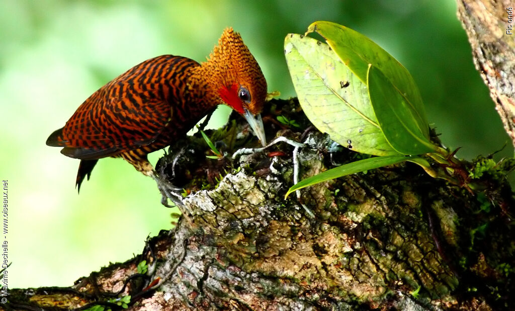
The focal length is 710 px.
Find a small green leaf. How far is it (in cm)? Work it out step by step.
Location: (348, 170)
Endpoints: (287, 190), (411, 157)
Apparent size = sqrt((411 - 287)^2 + (190 - 157)^2) = 128 px
Real size ≈ 8.6 cm
Depth = focal length * real size / apparent size = 710 * 8.6 / 128 = 47.7 cm
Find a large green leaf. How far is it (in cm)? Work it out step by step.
Location: (376, 57)
Endpoints: (319, 21), (428, 125)
Apparent size = sqrt((428 - 319)^2 + (125 - 21)^2) = 151 px
Real size ≈ 10.6 cm
Depth = focal length * real size / apparent size = 710 * 10.6 / 151 = 49.8 cm
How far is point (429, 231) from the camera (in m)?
0.53
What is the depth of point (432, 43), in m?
0.75
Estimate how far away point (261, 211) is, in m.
0.53
